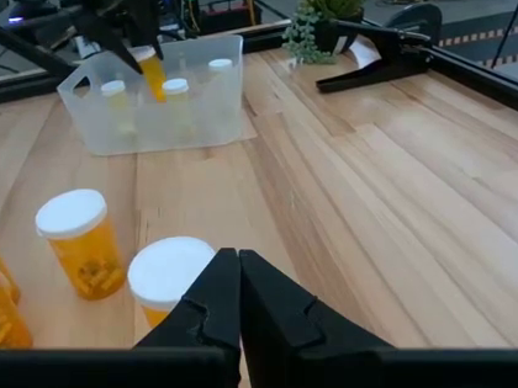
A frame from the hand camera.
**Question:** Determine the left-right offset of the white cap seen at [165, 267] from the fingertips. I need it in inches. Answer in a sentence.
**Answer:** The left/right gap between the gripper fingers and the white cap seen at [165, 267] measures 1.1 in to the left.

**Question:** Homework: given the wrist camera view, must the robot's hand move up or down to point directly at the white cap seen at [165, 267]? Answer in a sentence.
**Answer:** To be aimed dead at the white cap seen at [165, 267], I should move in my camera view down.

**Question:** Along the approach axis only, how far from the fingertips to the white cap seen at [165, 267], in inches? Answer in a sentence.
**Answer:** Depth-wise, along the approach, the white cap seen at [165, 267] lies in front of the fingers by 3.0 in.

